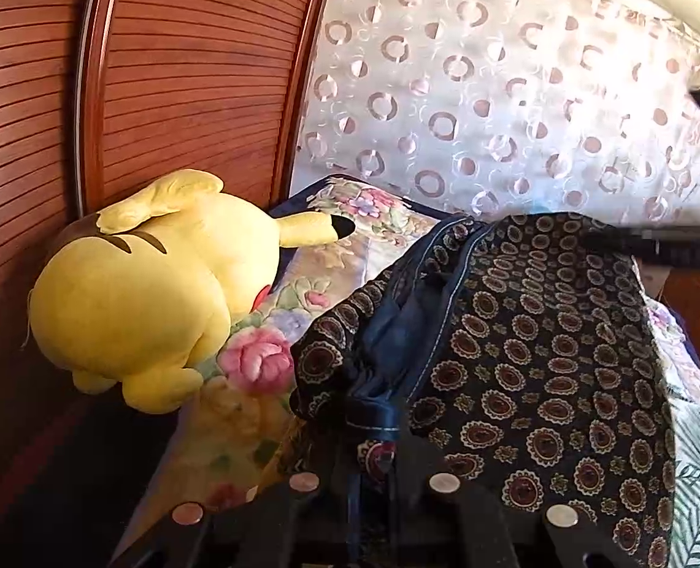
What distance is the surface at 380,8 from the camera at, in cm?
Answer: 151.0
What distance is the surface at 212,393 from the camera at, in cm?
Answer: 41.5
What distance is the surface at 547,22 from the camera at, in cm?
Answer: 131.8
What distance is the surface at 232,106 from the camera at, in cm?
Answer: 69.3
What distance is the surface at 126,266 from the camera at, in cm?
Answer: 32.9
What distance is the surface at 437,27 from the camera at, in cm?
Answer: 149.2
